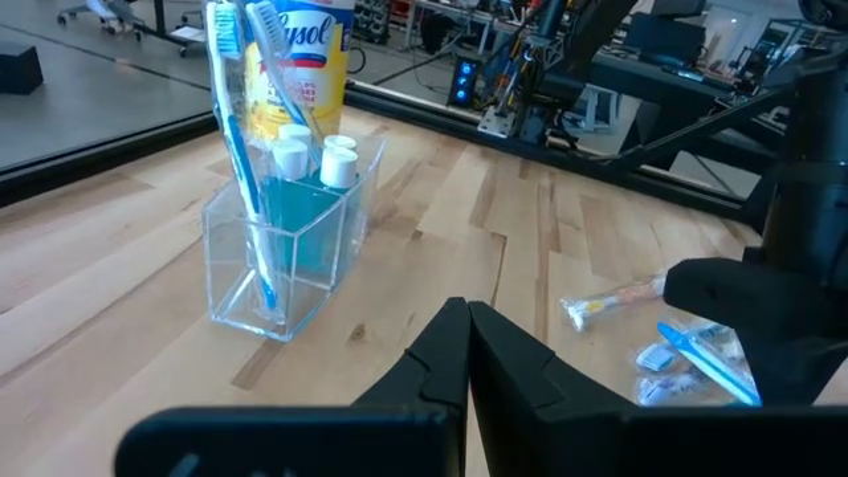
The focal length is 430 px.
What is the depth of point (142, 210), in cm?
34.2
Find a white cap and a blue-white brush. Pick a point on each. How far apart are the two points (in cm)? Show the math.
White cap: pixel (339, 158), depth ≈ 27.7 cm
Blue-white brush: pixel (216, 31), depth ≈ 24.1 cm
Offset in the image plane ≈ 9.1 cm
Depth offset = 27.7 - 24.1 = 3.6 cm
Distance = √(offset in the image plane² + depth offset²) = √(9.1² + 3.6²) = 9.8 cm
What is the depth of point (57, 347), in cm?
22.3
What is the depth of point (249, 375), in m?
0.236
